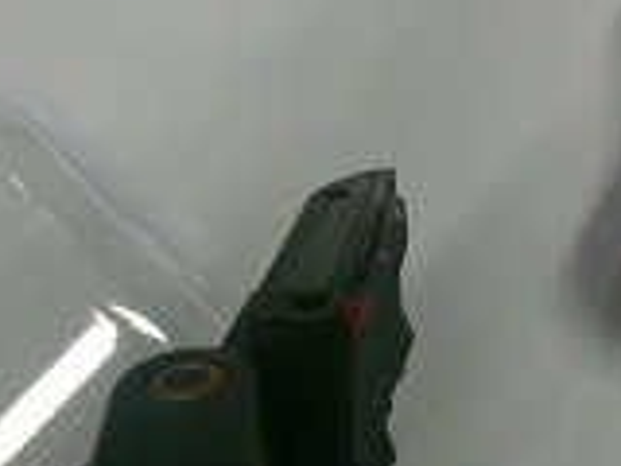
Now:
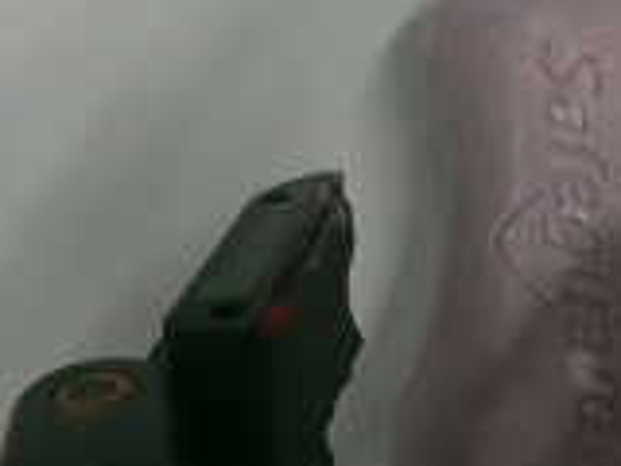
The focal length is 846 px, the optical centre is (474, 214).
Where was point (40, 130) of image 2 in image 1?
[370, 31]
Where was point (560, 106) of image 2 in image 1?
out of view
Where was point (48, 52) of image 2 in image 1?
out of view
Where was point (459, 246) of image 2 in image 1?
out of view
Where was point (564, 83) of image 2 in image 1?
out of view
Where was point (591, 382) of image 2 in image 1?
out of view
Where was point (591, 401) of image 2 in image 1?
out of view
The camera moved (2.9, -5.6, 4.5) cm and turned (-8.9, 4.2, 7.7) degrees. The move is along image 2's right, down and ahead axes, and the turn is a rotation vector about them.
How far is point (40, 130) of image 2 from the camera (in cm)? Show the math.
Match in image 1: (370, 31)
Lens distortion: small
With the camera's turn undone = (370, 31) rotated by (8.9, -4.2, -7.7) degrees = (266, -94)
Parallax in x = 266 - 40 = 226 px
Pixels from centre = 266 - 474 = -208 px
Depth = (focal length × move right - pixels from centre × move ahead) / parallax = (846 × 2.9 - (-208) × 4.5) / 226 = (2453.4 - (-936)) / 226 = 3389.4 / 226 = 15.0 cm
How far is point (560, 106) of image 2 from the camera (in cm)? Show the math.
Match in image 1: out of view, so can't triangulate
Depth by eye ≈ 12.1 cm
